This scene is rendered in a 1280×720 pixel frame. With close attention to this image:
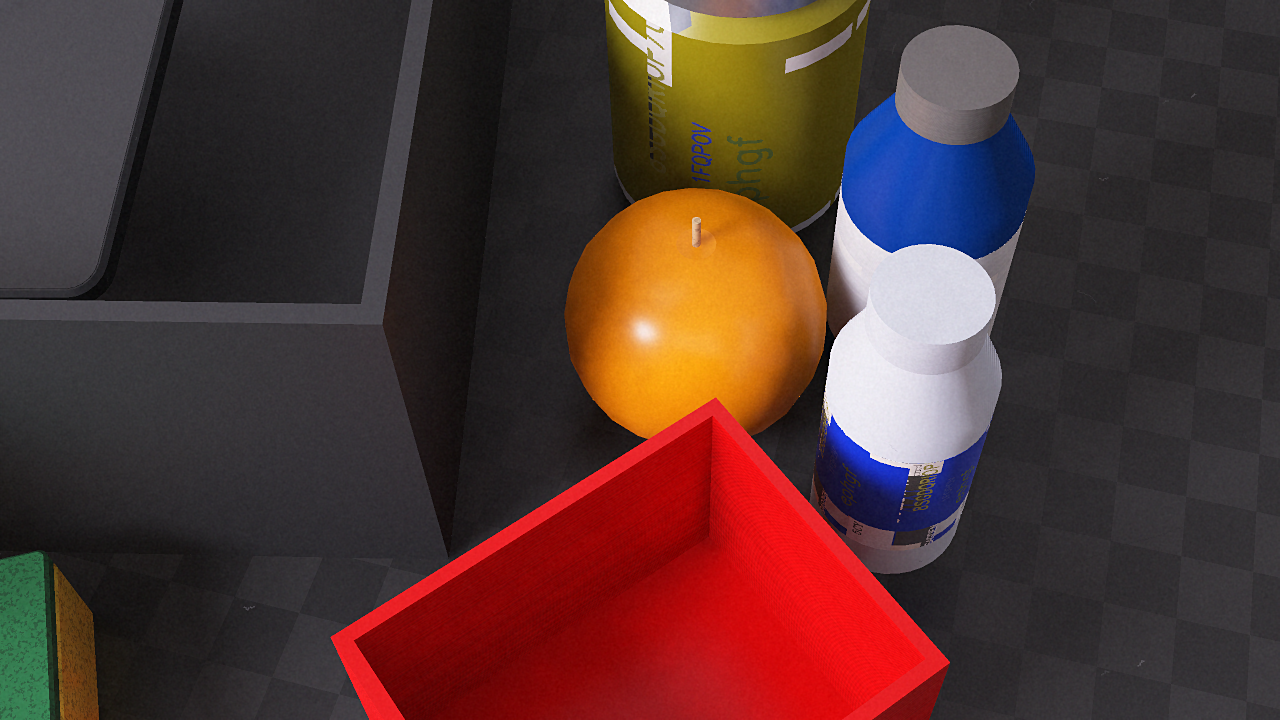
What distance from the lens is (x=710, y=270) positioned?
0.419m

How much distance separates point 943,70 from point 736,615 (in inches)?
6.35

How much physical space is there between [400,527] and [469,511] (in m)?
0.030

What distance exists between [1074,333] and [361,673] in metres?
0.257

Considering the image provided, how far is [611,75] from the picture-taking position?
48.1cm

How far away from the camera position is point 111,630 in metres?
0.440

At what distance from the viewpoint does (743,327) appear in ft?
1.368

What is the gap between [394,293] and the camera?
364mm

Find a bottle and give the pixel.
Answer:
(907, 408)

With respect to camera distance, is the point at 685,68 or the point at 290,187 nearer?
the point at 685,68

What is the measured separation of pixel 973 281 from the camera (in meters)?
0.369

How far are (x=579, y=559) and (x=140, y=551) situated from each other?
140 millimetres

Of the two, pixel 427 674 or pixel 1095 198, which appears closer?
pixel 427 674

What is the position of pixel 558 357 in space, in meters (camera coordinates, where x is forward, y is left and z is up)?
(0.489, 0.026, 0.001)

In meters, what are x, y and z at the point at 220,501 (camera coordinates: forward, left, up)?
(0.424, 0.117, -0.039)

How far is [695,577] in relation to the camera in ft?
1.449

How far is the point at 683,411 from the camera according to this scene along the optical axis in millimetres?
426

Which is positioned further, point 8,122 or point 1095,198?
point 1095,198
